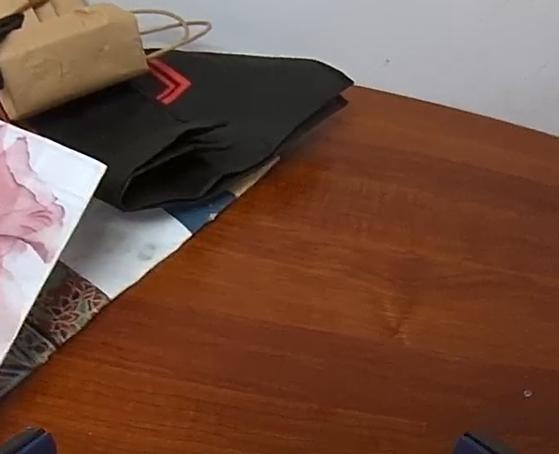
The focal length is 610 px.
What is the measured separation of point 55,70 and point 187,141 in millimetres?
126

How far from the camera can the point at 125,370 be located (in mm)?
402

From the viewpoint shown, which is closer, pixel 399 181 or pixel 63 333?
pixel 63 333

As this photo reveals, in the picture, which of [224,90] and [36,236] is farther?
[224,90]

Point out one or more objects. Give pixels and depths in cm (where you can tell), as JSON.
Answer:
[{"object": "folded black bag", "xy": [217, 118]}, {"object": "wooden table", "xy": [323, 306], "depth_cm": 46.7}, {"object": "folded brown paper bag", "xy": [69, 52], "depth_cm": 46.6}]

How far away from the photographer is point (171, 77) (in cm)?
57.0

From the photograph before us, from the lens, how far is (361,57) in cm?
65.4

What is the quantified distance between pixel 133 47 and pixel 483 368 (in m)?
0.386

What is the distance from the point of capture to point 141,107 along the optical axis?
1.727 feet

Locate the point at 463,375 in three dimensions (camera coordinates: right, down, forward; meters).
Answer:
(0.140, 0.110, 0.441)

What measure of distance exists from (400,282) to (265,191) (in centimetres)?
14.3

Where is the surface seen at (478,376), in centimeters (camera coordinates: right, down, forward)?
(15.3, 11.1, 44.4)

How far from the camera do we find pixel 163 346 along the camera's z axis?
42.1 centimetres

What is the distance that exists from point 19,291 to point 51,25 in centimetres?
24.9

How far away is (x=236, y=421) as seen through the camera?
0.390 meters

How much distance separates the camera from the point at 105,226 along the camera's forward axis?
1.546ft

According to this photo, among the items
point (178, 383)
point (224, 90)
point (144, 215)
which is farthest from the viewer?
point (224, 90)

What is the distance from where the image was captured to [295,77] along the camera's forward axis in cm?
56.7
